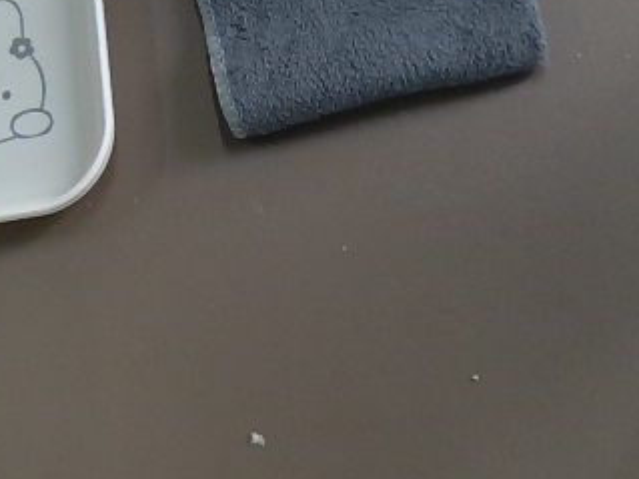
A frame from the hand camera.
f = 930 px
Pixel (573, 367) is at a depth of 13.1in.
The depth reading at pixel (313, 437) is 13.4in.
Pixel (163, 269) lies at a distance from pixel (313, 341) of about 2.6in.
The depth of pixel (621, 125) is 13.7in.
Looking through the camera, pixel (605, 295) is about 13.2in away.
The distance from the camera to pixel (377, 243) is 13.9in.
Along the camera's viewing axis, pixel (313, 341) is 13.7in out.
